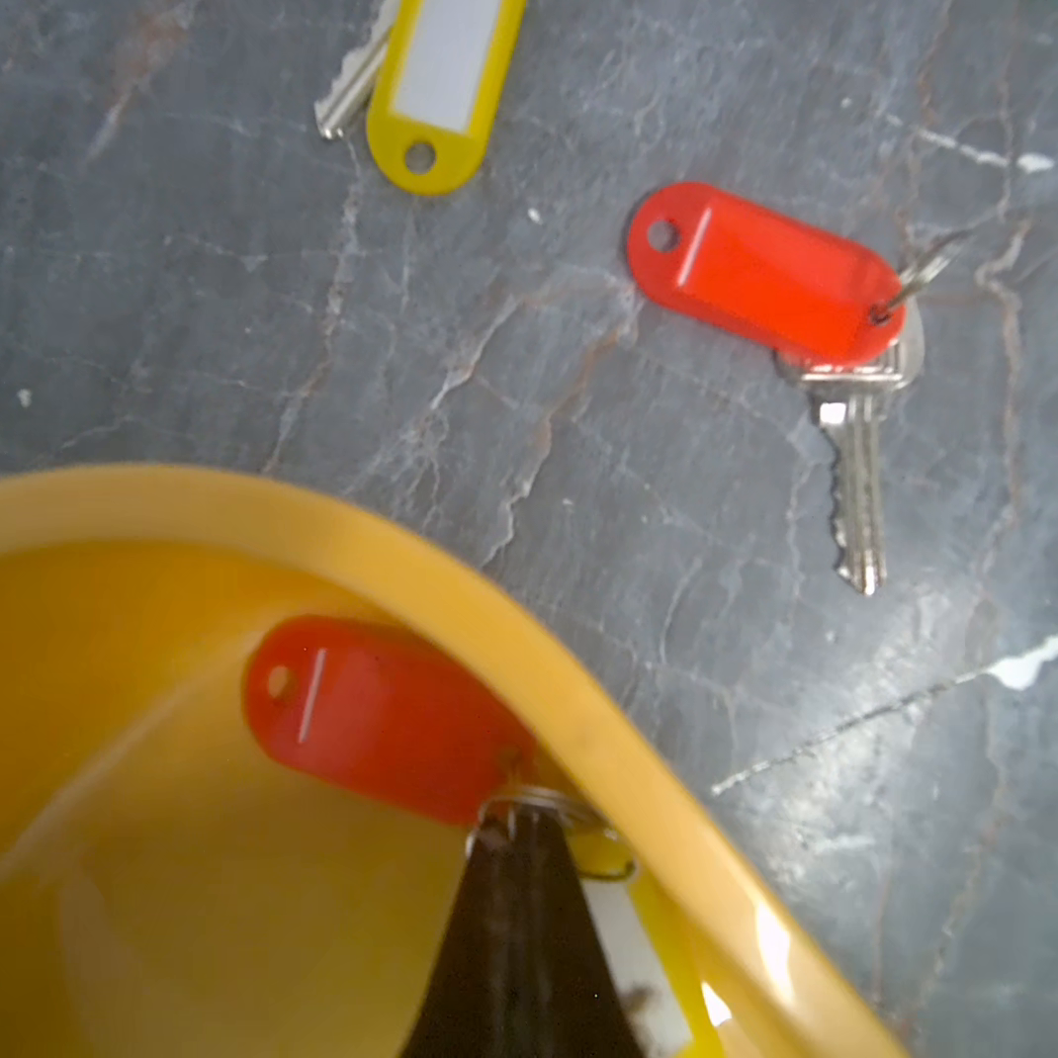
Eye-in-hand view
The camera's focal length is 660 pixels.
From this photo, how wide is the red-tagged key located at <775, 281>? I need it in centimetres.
2.2 cm

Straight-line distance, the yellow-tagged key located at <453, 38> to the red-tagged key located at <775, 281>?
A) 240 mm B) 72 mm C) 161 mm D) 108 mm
B)

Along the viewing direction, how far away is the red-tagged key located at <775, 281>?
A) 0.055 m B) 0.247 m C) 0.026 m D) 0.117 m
D)

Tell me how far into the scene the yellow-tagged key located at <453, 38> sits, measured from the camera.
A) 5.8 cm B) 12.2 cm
B)

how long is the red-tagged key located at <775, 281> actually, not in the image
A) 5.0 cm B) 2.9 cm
A)

